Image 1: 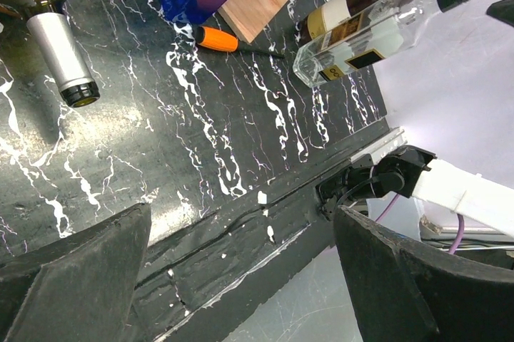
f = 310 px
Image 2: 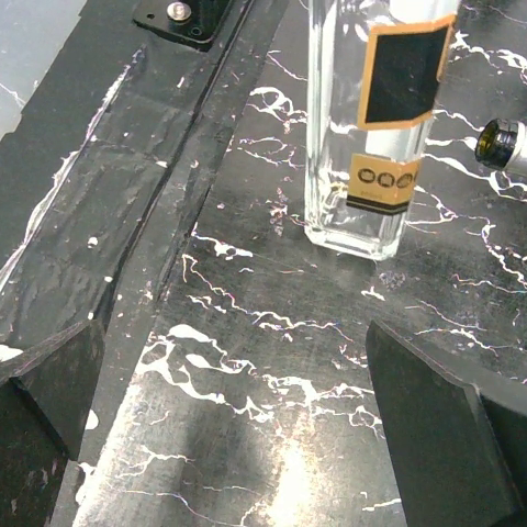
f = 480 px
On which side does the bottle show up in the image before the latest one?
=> right
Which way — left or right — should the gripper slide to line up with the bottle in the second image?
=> right
